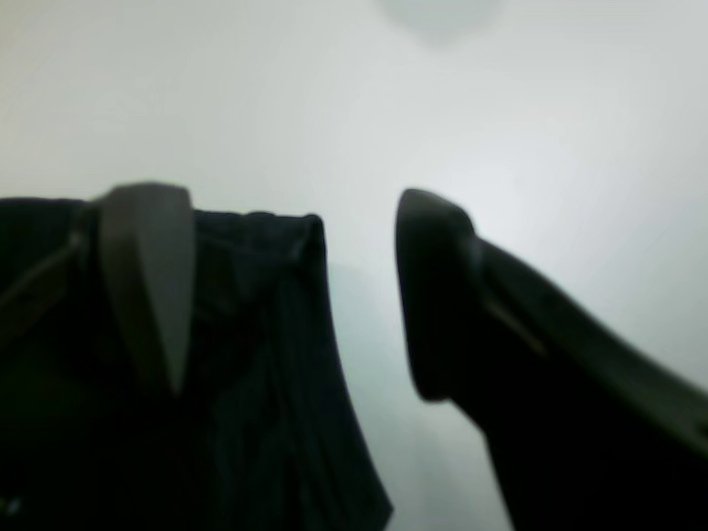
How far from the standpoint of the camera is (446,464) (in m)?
0.190

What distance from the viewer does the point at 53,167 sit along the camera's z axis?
175 mm

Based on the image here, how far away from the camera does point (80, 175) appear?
0.581ft

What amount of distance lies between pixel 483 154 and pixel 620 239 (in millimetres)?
70

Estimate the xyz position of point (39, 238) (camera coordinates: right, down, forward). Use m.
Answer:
(-0.099, -0.009, 0.147)

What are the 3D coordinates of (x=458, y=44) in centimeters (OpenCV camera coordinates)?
(4.6, -10.0, 23.4)

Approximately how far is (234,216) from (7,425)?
0.131m

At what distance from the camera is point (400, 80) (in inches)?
8.74

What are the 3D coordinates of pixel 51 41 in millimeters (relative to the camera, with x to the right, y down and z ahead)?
(-121, -90, 185)

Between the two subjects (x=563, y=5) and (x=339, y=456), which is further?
(x=563, y=5)

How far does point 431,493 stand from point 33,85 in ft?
0.705

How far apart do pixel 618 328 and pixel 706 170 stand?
95 millimetres

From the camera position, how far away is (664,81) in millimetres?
260

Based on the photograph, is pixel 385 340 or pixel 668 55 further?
pixel 668 55

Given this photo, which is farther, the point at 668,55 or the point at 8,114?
the point at 668,55

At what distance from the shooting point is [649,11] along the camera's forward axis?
0.269 meters

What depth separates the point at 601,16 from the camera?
0.854 feet

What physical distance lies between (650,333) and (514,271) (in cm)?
17.3

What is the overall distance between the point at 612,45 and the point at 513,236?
11.7 centimetres

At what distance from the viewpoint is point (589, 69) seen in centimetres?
25.0

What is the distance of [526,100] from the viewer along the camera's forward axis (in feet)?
0.776
